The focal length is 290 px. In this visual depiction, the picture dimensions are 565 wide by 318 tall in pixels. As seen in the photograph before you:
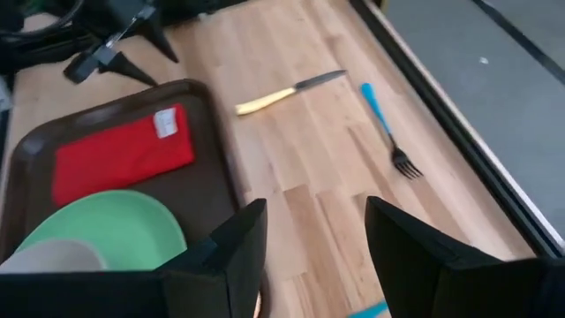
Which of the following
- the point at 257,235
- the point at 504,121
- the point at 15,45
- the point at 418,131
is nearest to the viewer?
the point at 257,235

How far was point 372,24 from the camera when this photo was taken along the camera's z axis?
22.51 inches

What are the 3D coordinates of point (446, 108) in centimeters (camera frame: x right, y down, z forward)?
(25.3, -8.3, 45.9)

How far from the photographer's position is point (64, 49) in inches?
24.24

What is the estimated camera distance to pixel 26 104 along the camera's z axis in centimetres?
56.6

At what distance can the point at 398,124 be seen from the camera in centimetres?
46.7

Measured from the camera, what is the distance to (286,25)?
60.4 centimetres

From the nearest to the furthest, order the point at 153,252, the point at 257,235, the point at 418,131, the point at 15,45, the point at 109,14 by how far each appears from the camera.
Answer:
the point at 257,235 < the point at 109,14 < the point at 153,252 < the point at 418,131 < the point at 15,45

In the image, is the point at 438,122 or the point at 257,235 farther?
the point at 438,122

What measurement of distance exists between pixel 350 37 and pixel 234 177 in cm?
36.0

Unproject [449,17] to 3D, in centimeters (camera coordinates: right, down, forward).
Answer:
(99.6, -88.2, 176.3)

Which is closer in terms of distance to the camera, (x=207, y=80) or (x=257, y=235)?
(x=257, y=235)

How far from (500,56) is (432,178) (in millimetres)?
1632

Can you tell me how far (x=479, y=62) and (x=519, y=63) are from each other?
7.92 inches

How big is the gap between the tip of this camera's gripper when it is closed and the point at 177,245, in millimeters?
321

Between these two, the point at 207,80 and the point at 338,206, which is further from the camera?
the point at 207,80

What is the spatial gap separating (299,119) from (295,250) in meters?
0.215

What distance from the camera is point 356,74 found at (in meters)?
0.524

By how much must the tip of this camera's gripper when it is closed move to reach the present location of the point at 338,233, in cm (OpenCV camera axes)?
(5.9, 8.3, 28.8)

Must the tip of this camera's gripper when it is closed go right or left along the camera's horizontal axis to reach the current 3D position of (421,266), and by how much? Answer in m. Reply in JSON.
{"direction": "right", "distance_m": 0.020}

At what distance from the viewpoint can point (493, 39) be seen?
1.646 meters

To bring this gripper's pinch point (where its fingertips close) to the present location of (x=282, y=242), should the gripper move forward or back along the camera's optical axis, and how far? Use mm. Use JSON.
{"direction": "forward", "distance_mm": 289}

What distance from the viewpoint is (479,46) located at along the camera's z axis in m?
1.629

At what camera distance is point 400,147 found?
44.8 cm

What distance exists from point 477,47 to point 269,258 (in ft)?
6.015

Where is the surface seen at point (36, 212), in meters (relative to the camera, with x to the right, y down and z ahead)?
(-0.398, 0.083, 0.451)

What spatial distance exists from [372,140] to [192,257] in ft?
1.404
